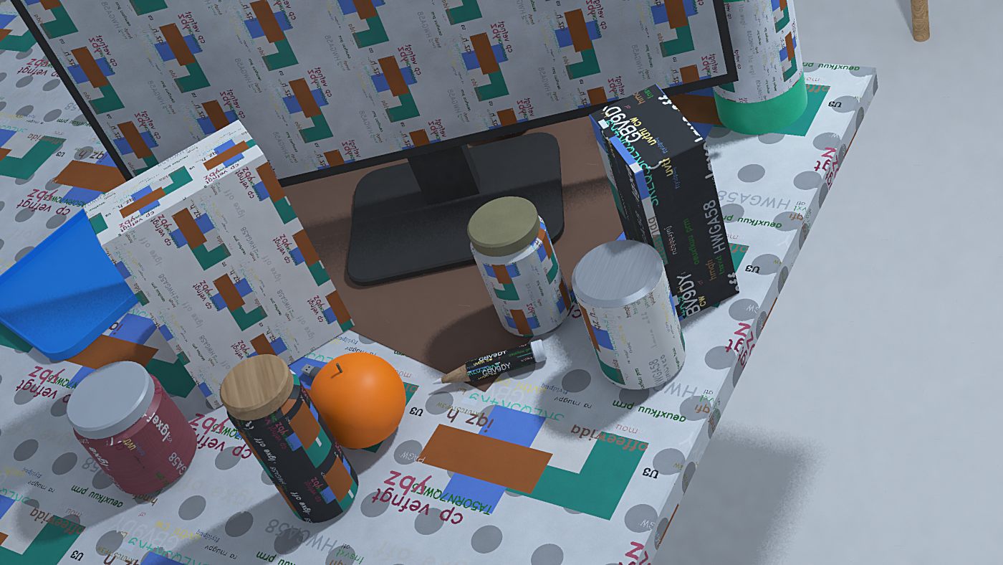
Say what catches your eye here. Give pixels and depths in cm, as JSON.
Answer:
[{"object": "box", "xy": [219, 259], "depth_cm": 111.1}, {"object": "marker", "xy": [497, 363], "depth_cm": 111.5}]

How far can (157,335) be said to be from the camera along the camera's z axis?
129.7 centimetres

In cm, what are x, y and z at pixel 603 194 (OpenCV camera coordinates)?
(9.9, -8.5, 125.3)

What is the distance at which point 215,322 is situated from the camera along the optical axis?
3.754 ft

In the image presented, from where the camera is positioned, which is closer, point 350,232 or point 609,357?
point 609,357

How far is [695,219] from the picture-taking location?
1045 millimetres

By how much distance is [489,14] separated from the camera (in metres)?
1.133

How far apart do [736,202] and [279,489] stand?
0.489 meters

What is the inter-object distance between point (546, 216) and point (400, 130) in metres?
0.162

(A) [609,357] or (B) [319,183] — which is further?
(B) [319,183]

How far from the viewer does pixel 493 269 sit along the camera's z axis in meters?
1.086

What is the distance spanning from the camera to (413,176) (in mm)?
1342

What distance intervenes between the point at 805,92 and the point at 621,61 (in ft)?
0.676

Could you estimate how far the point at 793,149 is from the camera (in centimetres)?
122.3

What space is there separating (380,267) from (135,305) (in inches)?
10.98

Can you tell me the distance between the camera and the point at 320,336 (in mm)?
1210

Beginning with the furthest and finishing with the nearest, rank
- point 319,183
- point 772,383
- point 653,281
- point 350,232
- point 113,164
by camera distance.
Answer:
point 772,383
point 113,164
point 319,183
point 350,232
point 653,281

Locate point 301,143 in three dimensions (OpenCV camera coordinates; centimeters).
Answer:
(-19.1, -13.2, 123.2)
